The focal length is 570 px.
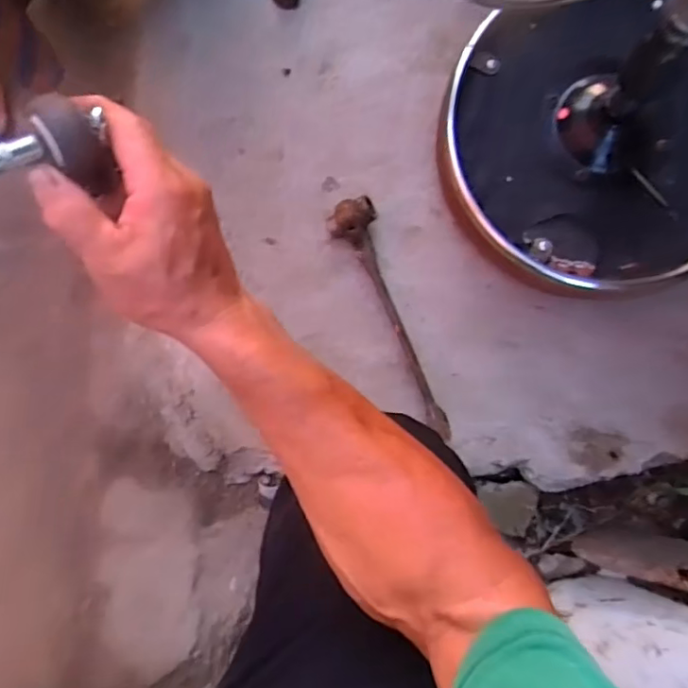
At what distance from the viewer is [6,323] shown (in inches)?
27.02

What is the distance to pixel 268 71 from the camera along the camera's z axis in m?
0.66

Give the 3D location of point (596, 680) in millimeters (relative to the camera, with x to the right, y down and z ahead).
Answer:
(116, 155, 261)

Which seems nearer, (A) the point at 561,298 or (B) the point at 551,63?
(B) the point at 551,63

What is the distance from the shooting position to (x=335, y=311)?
0.63 metres

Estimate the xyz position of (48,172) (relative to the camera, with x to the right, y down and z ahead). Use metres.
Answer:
(-0.152, -0.089, 0.293)

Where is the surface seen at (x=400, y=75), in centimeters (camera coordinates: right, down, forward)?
(6.5, -31.2, 66.0)

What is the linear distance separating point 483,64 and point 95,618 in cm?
74.5

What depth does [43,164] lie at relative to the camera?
293mm

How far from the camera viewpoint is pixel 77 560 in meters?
0.66

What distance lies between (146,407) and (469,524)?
460 millimetres

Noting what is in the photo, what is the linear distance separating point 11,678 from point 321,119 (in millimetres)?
719

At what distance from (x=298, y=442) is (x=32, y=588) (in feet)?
1.69

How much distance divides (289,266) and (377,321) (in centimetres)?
11.8

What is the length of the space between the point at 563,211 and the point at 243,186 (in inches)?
13.70

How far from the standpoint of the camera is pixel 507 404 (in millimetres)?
645

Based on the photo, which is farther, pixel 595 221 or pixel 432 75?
pixel 432 75

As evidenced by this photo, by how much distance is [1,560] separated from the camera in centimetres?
65.8

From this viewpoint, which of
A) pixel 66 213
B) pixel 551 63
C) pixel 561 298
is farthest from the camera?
pixel 561 298

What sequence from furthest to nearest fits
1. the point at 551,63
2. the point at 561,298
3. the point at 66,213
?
the point at 561,298 > the point at 551,63 > the point at 66,213

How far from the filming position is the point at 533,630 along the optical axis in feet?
0.91

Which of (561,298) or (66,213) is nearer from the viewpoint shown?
(66,213)

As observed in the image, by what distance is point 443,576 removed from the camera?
310 mm
